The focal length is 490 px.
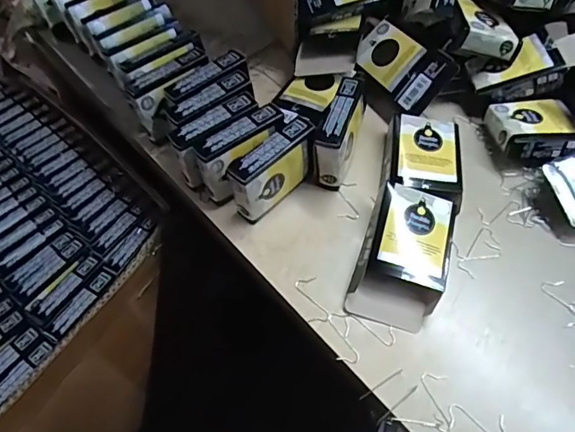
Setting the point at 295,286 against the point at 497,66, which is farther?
the point at 497,66

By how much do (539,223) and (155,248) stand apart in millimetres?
321

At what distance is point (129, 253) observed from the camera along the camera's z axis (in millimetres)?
435

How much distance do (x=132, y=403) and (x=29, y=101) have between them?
0.367 m

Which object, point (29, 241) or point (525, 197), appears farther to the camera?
point (29, 241)

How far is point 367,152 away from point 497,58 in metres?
0.140

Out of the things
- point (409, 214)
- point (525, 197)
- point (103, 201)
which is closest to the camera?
point (409, 214)

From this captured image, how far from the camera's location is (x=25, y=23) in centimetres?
50.7

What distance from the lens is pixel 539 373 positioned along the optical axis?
31.8 centimetres

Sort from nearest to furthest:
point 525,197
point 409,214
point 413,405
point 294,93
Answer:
1. point 413,405
2. point 409,214
3. point 525,197
4. point 294,93

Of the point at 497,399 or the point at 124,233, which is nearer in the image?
the point at 497,399

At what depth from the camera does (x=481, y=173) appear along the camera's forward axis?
1.321 feet

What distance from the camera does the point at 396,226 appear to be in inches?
13.64

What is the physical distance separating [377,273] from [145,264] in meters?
0.211

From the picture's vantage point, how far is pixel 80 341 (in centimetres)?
40.2

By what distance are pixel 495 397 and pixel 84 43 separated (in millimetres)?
460

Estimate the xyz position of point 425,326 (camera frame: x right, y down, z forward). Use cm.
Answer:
(9.5, 7.6, 33.6)

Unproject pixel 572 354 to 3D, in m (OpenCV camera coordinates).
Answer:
(0.190, 0.092, 0.325)

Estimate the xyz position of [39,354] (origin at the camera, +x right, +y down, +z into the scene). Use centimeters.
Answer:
(-19.9, 11.1, 39.0)

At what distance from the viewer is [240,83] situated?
391mm

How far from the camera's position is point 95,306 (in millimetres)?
406

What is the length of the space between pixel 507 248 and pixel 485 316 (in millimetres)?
60

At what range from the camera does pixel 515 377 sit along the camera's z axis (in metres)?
0.317
